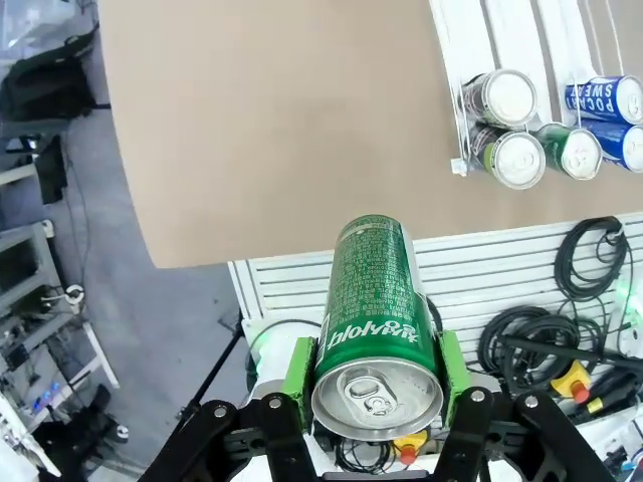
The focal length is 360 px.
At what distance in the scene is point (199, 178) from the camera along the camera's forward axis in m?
0.521

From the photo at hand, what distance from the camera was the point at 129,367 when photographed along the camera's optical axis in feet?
6.506

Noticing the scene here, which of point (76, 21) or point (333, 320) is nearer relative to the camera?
point (333, 320)

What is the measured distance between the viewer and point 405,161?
1.513 feet

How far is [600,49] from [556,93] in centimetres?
11.4

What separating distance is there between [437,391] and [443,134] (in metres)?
0.396

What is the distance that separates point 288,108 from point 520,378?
703 mm

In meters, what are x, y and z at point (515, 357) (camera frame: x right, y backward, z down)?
(0.418, -0.676, 0.242)

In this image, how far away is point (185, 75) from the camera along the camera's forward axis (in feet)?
1.534

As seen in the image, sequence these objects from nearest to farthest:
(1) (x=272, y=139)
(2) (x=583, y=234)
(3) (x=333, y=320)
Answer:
(3) (x=333, y=320) → (1) (x=272, y=139) → (2) (x=583, y=234)

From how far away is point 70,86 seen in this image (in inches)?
48.24

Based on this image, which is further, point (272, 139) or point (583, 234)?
point (583, 234)

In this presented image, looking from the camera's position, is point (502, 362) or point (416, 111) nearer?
point (416, 111)

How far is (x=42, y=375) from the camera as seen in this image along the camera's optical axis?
207.1 cm

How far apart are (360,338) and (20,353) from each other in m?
2.137

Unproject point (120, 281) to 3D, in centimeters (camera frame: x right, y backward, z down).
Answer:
(-107.5, -175.2, 19.8)

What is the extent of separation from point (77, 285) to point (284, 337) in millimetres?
1717

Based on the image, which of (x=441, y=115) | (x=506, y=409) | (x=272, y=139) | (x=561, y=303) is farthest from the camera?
(x=561, y=303)

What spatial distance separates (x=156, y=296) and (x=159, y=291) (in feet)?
0.143

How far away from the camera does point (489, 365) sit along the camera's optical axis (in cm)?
68.1

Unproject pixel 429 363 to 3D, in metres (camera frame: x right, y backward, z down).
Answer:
(0.036, -0.114, 0.040)

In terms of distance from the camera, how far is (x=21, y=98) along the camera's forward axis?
105.7 centimetres

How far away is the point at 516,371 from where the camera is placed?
67.2 cm
